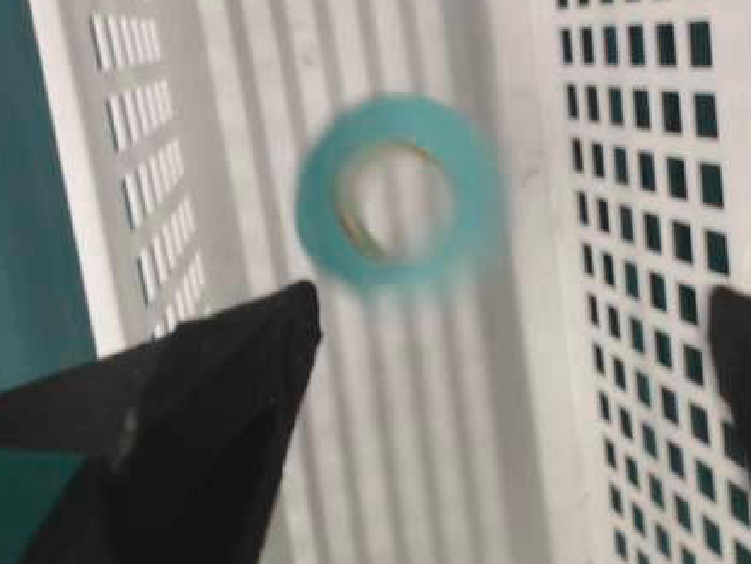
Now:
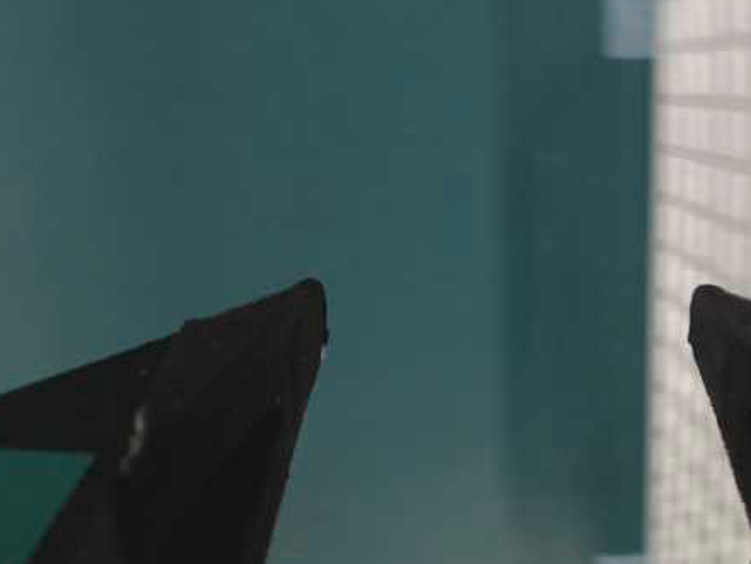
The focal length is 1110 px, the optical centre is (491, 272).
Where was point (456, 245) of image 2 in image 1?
out of view
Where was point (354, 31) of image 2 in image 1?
out of view
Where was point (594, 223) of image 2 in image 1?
hidden
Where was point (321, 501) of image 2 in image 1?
out of view
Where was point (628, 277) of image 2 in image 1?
hidden
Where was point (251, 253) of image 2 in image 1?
out of view
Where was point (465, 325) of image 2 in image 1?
out of view
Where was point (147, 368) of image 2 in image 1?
on the gripper
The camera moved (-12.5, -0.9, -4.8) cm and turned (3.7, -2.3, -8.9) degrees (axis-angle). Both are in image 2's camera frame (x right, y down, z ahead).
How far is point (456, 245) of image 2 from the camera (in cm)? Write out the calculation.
Match in image 1: out of view, so can't triangulate
Depth by eye ≈ 36.4 cm
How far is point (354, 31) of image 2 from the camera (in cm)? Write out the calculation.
Match in image 1: out of view, so can't triangulate
Depth by eye ≈ 34.7 cm
